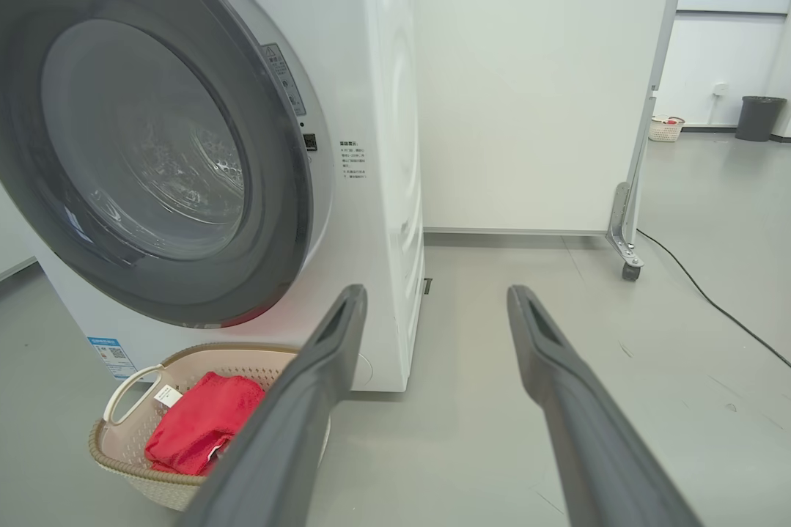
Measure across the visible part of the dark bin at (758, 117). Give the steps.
Actual size ~ 25.8 cm
Edges: (740, 114), (776, 121)
Size in the image = sqrt((776 - 740)**2 + (121 - 114)**2) = 37 px
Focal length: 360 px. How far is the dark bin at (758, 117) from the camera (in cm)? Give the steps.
Depth = focal length * actual size / size in the image = 360 * 25.8 / 37 = 251.0 cm
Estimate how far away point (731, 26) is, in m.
2.602
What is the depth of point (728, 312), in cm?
82.2
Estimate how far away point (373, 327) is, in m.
0.547
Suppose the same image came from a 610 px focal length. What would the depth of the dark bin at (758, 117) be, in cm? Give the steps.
Depth = focal length * actual size / size in the image = 610 * 25.8 / 37 = 425.4 cm
